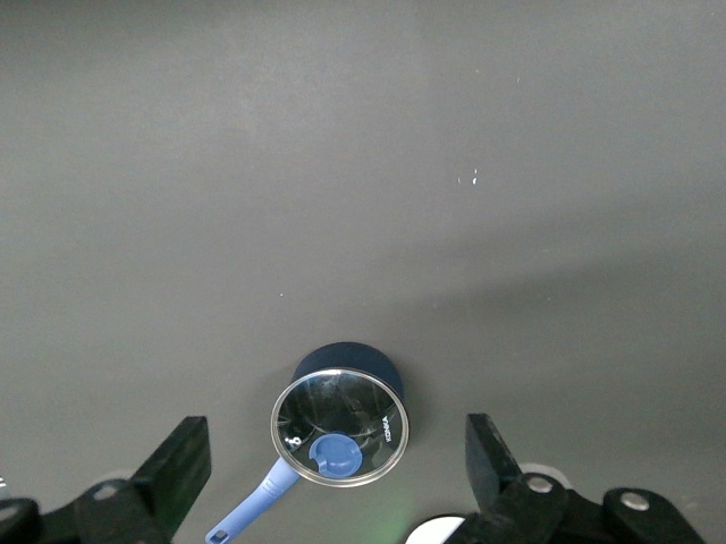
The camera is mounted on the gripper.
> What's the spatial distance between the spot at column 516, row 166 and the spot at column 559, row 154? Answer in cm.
5.1 centimeters
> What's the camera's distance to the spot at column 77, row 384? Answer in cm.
63.8 centimeters
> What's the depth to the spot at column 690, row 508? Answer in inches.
25.6 inches
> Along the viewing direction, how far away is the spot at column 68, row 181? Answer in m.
0.550 meters
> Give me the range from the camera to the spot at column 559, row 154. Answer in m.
0.514 meters
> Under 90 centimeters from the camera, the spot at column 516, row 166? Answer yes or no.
yes
